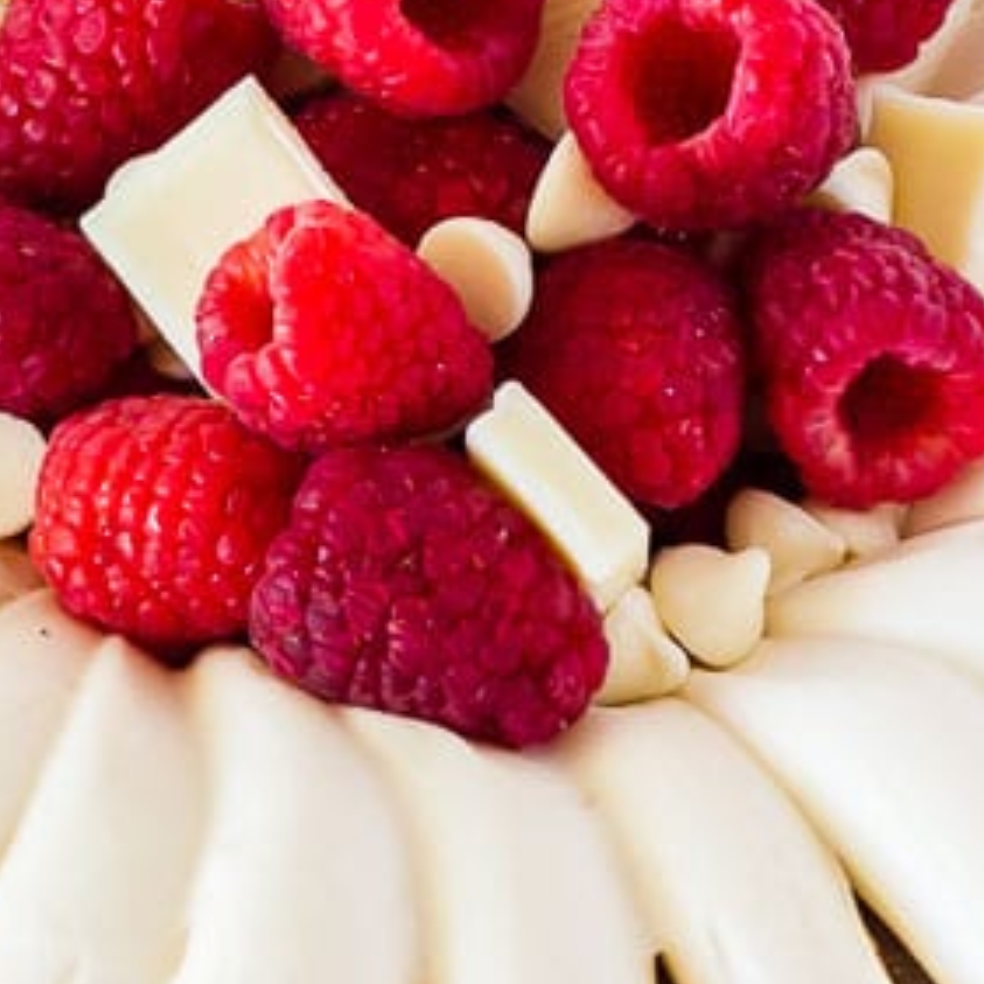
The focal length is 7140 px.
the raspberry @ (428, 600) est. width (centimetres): 2.4
